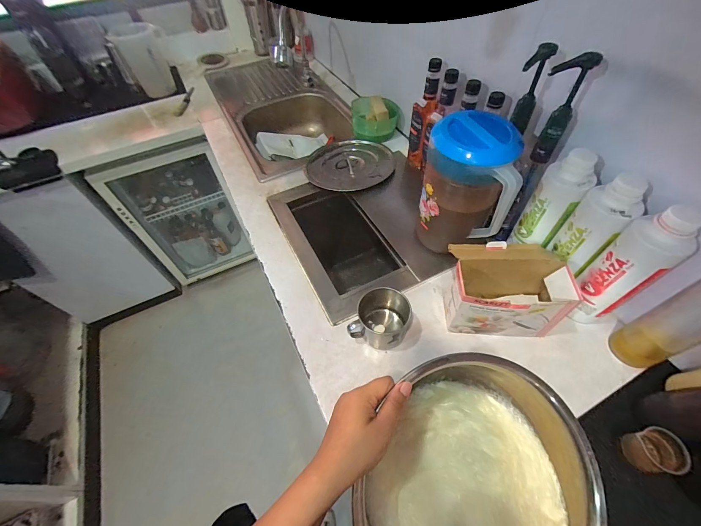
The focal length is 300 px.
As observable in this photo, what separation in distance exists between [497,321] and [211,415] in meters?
1.918

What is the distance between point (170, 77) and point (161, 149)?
313 millimetres

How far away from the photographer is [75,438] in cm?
126.1

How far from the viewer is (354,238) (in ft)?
3.474

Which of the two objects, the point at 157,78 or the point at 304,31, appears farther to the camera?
the point at 304,31

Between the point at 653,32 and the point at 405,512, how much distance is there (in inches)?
28.32

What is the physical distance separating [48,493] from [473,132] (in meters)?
1.749

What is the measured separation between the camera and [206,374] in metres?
1.760

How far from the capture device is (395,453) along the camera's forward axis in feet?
1.344

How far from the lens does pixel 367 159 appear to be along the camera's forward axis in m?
0.933

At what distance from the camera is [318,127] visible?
1298 millimetres

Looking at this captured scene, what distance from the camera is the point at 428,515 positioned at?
0.377 m

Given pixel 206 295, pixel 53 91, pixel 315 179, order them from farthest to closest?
pixel 206 295, pixel 53 91, pixel 315 179

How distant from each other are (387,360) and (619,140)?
1.753 ft

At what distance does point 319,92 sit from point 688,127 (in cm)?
112.2

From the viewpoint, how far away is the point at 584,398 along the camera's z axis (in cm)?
51.2

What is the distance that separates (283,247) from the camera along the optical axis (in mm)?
735

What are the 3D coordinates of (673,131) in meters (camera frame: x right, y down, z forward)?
(0.466, -0.190, 0.435)

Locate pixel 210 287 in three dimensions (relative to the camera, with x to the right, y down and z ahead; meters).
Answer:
(-0.859, 0.150, 1.837)

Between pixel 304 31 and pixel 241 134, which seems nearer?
pixel 241 134

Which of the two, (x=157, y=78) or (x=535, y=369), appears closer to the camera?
(x=535, y=369)

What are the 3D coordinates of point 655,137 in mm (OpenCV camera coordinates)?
(458, -188, 453)

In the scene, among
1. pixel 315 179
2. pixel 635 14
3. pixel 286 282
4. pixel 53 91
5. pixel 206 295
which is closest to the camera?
pixel 635 14
